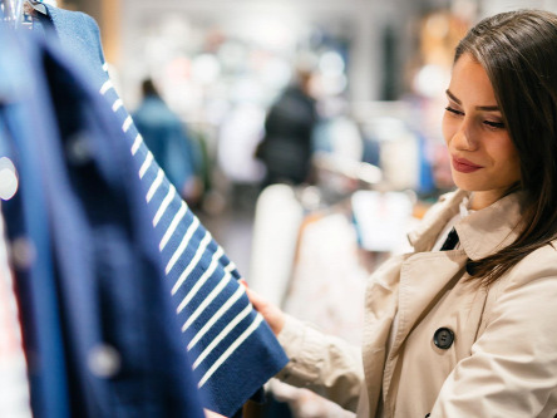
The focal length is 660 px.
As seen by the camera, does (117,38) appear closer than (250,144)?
Yes

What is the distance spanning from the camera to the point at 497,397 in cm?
84

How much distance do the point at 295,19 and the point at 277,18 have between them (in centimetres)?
27

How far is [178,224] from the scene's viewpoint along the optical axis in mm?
885

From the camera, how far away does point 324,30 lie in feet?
32.0

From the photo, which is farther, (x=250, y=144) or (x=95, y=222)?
(x=250, y=144)

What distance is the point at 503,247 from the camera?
972mm

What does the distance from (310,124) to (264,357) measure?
464 cm

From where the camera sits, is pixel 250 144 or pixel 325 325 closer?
pixel 325 325

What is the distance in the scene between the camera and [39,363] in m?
0.53

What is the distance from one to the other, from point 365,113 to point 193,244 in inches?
273

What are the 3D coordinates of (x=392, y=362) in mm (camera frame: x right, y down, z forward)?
(180, 243, 1039)

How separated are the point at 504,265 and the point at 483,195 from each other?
0.17 meters

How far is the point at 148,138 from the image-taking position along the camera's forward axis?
5.00m

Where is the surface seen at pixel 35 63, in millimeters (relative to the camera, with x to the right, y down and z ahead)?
(-204, -122, 558)

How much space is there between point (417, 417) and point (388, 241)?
141 centimetres

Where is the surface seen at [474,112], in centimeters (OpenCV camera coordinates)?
(29, -14, 95)

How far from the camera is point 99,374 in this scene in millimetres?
534

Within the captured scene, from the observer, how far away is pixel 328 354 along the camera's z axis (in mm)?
1179

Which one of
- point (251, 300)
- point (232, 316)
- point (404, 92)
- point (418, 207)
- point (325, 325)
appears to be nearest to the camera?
point (232, 316)

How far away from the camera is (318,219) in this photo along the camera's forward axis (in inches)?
94.3

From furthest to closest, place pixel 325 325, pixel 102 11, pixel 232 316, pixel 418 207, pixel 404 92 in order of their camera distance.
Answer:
pixel 404 92 > pixel 102 11 > pixel 418 207 > pixel 325 325 > pixel 232 316

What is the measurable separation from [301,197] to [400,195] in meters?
0.40
